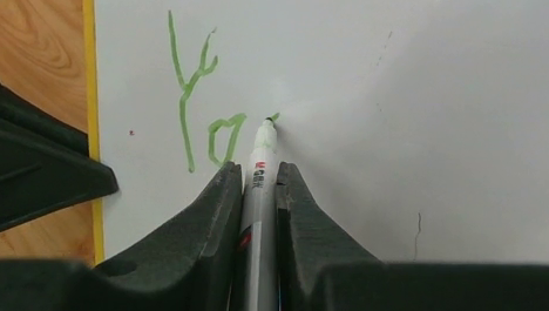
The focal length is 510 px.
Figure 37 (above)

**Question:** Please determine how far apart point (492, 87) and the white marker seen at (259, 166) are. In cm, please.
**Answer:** ~7.7 cm

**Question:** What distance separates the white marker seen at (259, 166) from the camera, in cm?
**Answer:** The white marker seen at (259, 166) sits about 14.1 cm away.

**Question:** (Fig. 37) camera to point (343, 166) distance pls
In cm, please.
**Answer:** Maybe 19.0 cm.

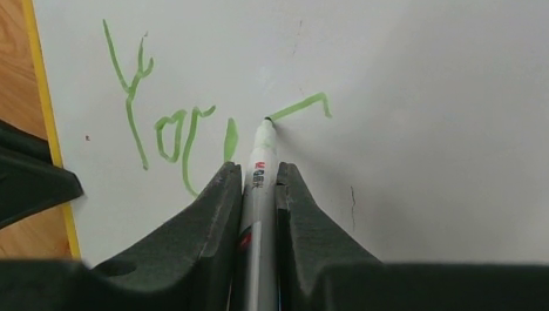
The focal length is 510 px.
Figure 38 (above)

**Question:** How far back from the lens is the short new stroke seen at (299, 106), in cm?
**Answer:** Estimated at 18.7 cm.

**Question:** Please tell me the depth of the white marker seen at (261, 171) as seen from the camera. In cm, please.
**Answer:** That's 14.0 cm.

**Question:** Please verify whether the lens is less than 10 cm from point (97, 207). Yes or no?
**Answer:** no

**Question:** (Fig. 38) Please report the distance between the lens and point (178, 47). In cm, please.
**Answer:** It's about 19.8 cm away.

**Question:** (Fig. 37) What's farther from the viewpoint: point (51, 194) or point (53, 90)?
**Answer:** Point (53, 90) is more distant.

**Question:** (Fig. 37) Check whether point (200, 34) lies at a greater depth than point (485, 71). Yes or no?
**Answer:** yes

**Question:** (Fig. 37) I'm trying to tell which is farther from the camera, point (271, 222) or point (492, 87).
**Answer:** Point (492, 87) is deeper.

